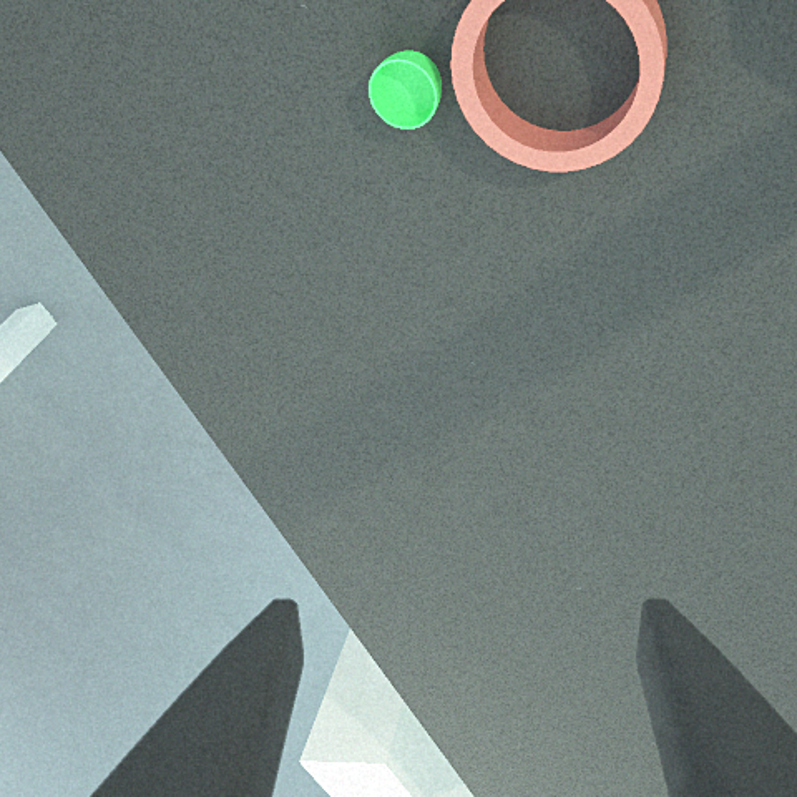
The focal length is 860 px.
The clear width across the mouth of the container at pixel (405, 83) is 3.2 centimeters.
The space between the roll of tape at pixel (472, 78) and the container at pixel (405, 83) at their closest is 1.1 centimeters.
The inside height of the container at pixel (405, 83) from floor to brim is 1.4 centimeters.
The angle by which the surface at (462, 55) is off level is 0 deg.
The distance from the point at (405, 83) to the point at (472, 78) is 4.5 centimeters.
